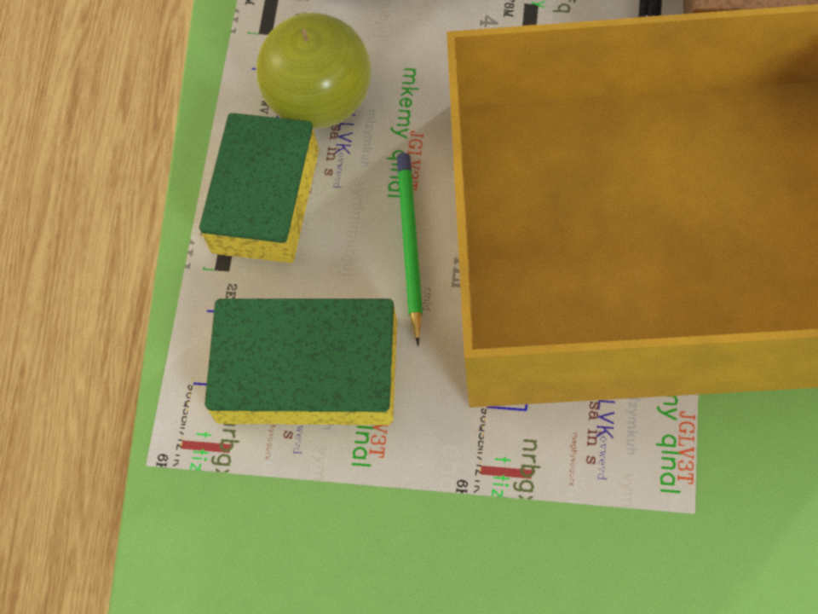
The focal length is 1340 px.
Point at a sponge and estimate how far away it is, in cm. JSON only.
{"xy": [260, 188], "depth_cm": 87.8}
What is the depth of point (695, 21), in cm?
85.0
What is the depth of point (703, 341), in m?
0.76
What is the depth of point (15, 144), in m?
1.85
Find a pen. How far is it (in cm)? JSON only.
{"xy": [410, 242], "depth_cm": 88.5}
